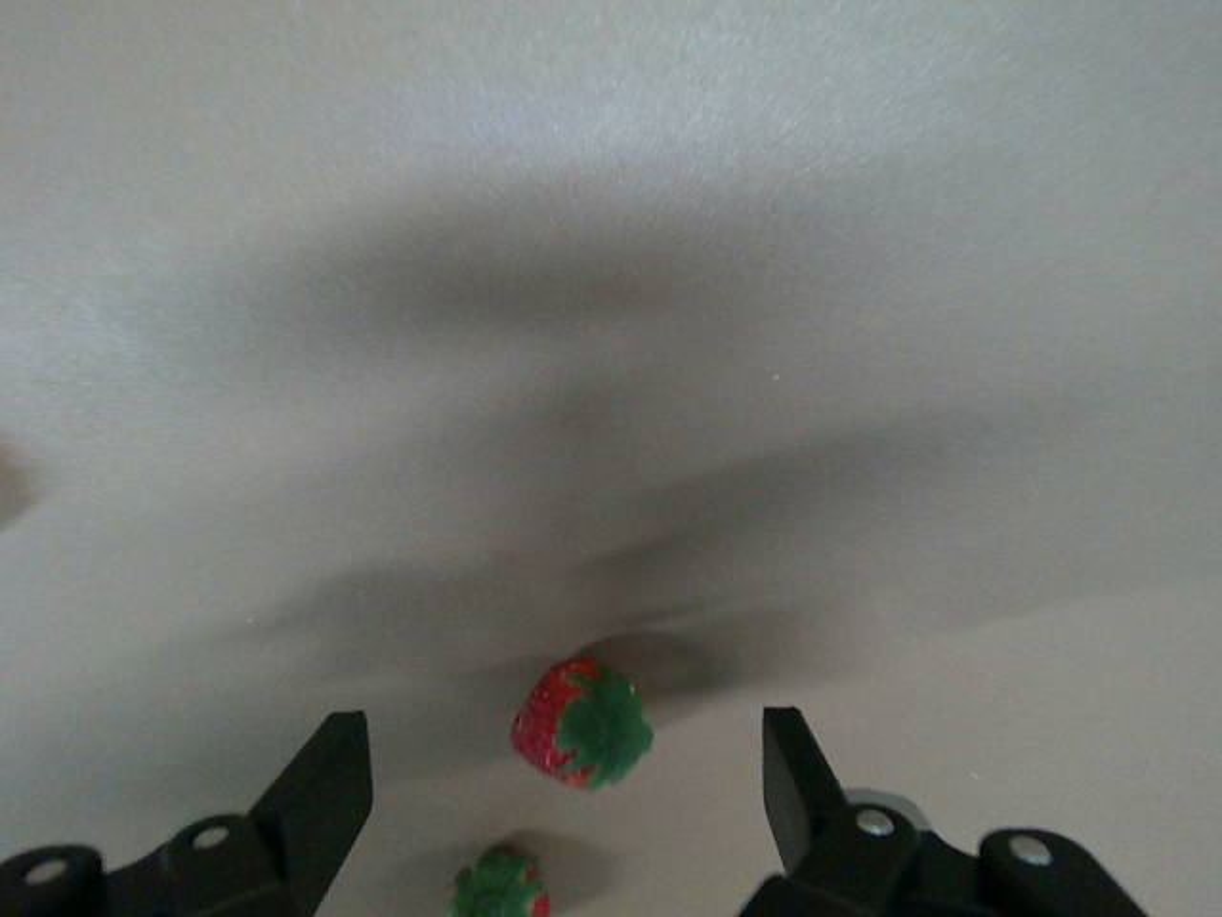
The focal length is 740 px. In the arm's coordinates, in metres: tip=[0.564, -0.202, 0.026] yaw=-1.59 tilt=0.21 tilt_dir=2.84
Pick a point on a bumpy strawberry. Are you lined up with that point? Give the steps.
Bumpy strawberry: at (583, 730)
Where the gripper would land: (583, 634)
Error right in the image ≈ 0.001 m
Error up in the image ≈ -0.014 m
Image right, in the arm's axes = (cos(yaw), sin(yaw)) = (cos(-1.59), sin(-1.59)) = (-0.019, -1.000)
Image up, in the arm's axes = (-sin(yaw), cos(yaw)) = (1.000, -0.019)
Move = error right × image right + error up × image up = 0.001 × (-0.019, -1.000) + (-0.014) × (1.000, -0.019) = (-0.014, -0.001) m
Target = tip + move = (0.564, -0.202) + (-0.014, -0.001) = (0.550, -0.203) m
Distance to move = √((-0.014)² + (-0.001)²) = 0.014 m
Lined up (within 0.02 m)? 0.014 < 0.02, so yes
